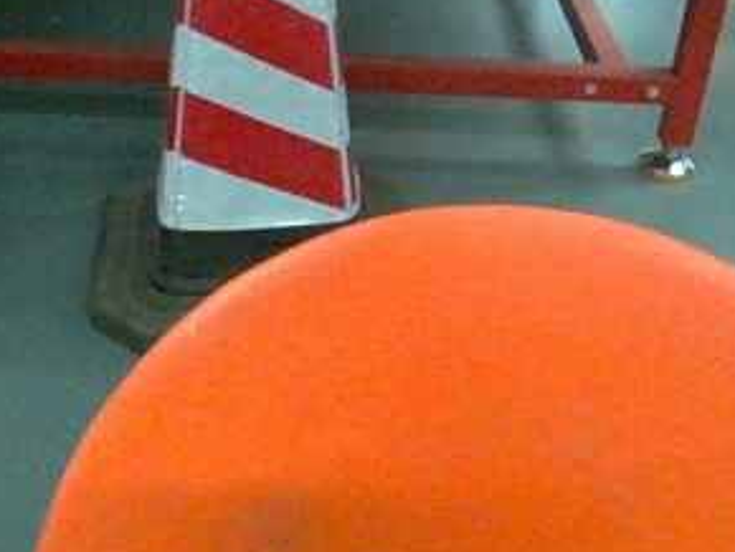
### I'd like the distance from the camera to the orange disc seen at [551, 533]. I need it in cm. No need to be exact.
7 centimetres.

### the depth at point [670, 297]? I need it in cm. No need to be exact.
About 9 centimetres.

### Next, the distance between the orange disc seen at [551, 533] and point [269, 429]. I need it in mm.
About 23 millimetres, straight-line.

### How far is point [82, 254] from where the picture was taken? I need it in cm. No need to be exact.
About 121 centimetres from the camera.

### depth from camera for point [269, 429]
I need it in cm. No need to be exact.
The camera is 8 centimetres from point [269, 429].

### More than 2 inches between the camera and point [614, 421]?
Yep

